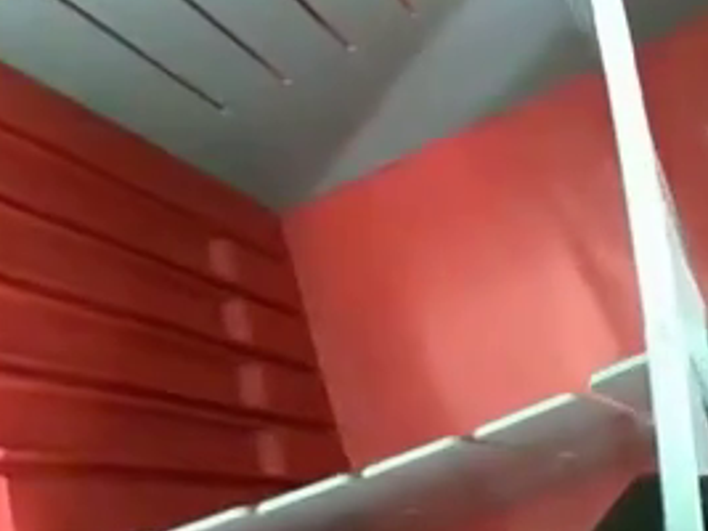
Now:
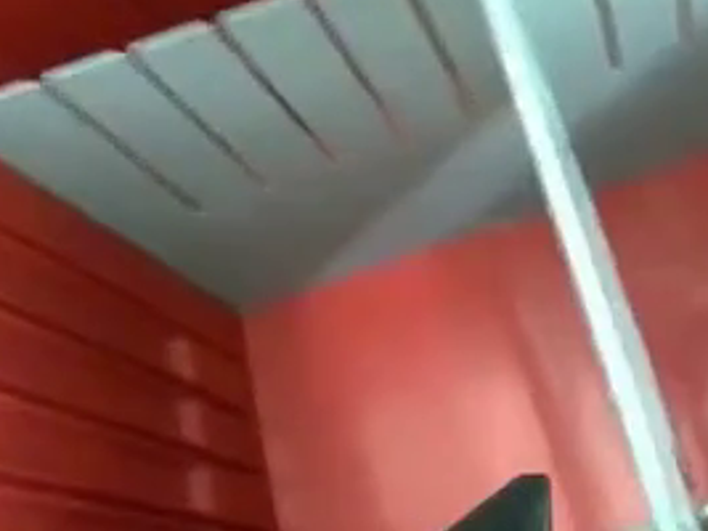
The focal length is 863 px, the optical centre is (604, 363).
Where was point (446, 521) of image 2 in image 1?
[495, 403]
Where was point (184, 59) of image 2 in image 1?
out of view
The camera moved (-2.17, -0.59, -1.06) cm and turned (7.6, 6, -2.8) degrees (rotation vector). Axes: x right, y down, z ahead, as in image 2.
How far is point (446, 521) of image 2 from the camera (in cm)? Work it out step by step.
Match in image 1: (495, 403)
Lens distortion: small
With the camera's turn undone = (495, 403) rotated by (-7.6, -6, 2.8) degrees = (394, 513)
Shift in x = 394 - 446 = -52 px
Pixels from centre = 394 - 604 = -210 px
Depth = (focal length * move right - pixels from centre * move ahead) / shift = (863 * (-2.17) - (-210) * (-1.06)) / (-52) = (-1872.71 - 222.6) / (-52) = -2095.31 / (-52) = 40.3 cm
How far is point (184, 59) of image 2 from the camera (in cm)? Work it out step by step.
Match in image 1: out of view, so can't triangulate
Depth by eye ≈ 29.6 cm
